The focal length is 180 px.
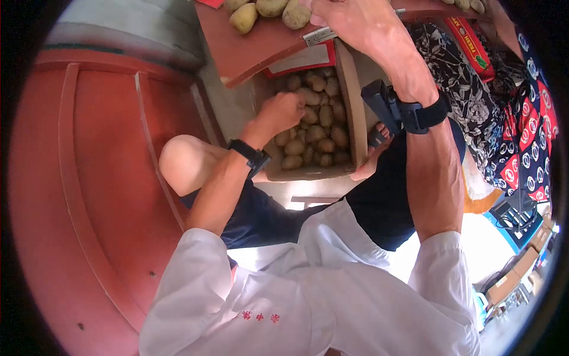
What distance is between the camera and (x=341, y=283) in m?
0.239

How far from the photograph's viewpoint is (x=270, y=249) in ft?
1.239

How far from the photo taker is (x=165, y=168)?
0.309 metres

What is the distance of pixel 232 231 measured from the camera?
397 mm

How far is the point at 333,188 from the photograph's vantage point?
738 mm

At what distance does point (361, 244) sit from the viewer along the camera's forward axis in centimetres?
35.8

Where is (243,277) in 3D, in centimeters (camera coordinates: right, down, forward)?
(-7.8, 18.2, 29.9)

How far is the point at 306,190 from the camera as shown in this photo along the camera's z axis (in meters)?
0.770

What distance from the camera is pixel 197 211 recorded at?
0.301 m

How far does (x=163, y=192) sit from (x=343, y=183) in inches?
26.16

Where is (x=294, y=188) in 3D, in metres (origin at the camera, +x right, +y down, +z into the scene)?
(0.043, 0.035, 0.782)

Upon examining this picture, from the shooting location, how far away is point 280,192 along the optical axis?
2.580ft

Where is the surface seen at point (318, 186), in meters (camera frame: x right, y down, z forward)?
(0.142, 0.025, 0.753)
